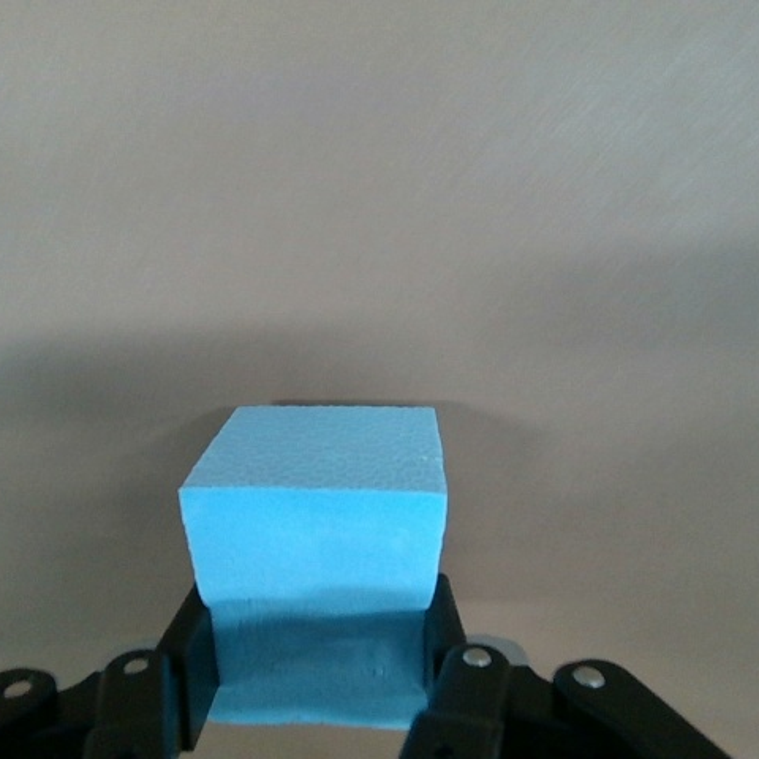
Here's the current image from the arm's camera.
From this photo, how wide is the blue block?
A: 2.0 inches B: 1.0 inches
A

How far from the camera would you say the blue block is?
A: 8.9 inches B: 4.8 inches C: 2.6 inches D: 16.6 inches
B

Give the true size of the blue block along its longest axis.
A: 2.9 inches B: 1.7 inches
A

